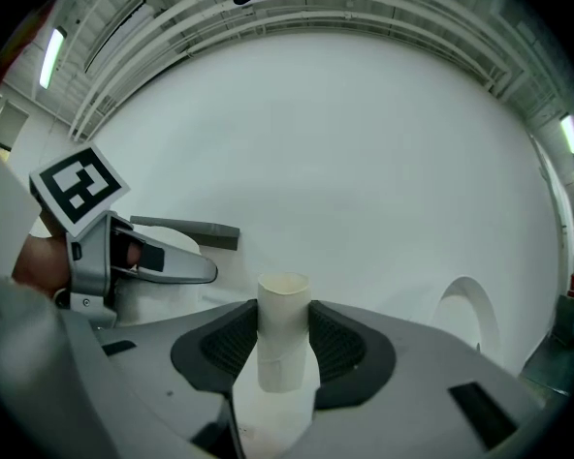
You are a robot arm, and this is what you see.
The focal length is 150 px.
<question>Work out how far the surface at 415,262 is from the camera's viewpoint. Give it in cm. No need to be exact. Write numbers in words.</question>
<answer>twenty-six centimetres</answer>
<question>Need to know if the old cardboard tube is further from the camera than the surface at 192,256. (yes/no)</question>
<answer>no</answer>
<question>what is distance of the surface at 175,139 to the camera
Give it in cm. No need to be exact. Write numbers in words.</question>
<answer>forty-two centimetres</answer>
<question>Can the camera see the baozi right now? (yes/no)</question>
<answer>no</answer>
